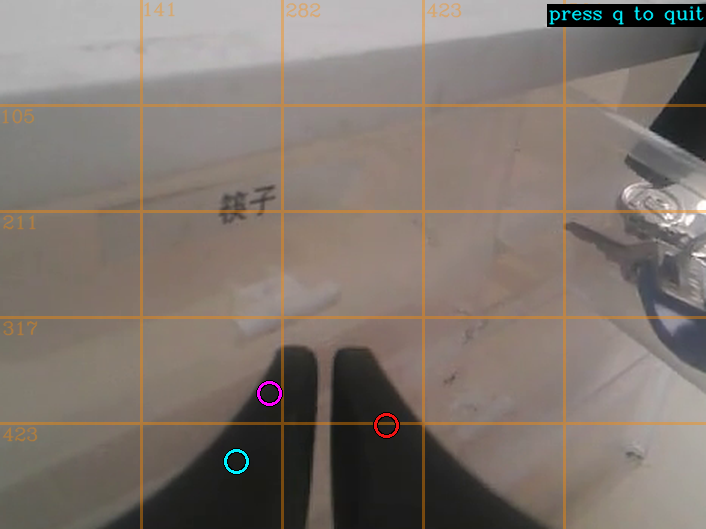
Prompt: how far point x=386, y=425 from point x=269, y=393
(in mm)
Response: Just about 17 mm.

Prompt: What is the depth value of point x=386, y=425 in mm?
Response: Approximately 89 mm.

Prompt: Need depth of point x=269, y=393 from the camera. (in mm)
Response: Estimated at 97 mm.

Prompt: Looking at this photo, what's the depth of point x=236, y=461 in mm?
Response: Close to 80 mm.

